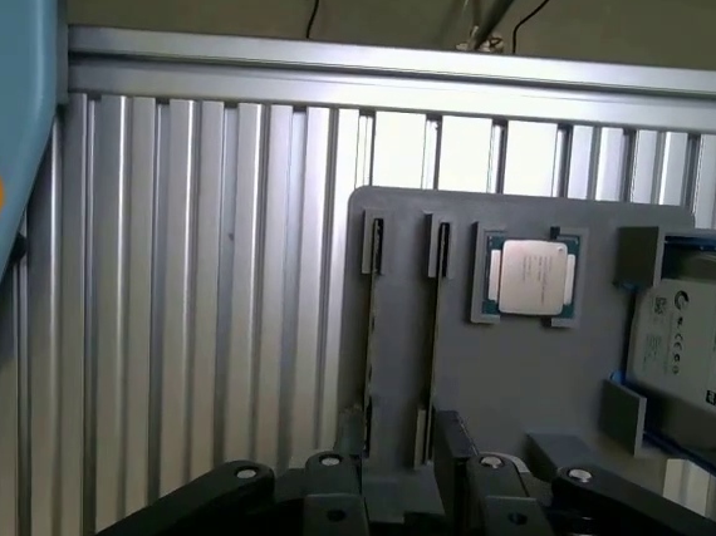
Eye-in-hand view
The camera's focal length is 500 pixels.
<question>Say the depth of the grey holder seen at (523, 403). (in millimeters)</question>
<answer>298 mm</answer>
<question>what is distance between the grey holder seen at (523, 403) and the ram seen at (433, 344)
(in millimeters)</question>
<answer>70 mm</answer>
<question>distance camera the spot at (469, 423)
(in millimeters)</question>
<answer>297 mm</answer>
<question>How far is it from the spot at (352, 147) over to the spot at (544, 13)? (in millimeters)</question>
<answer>1047 mm</answer>
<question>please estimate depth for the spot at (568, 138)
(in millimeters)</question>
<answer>300 mm</answer>
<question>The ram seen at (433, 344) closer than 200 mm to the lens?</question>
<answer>no</answer>
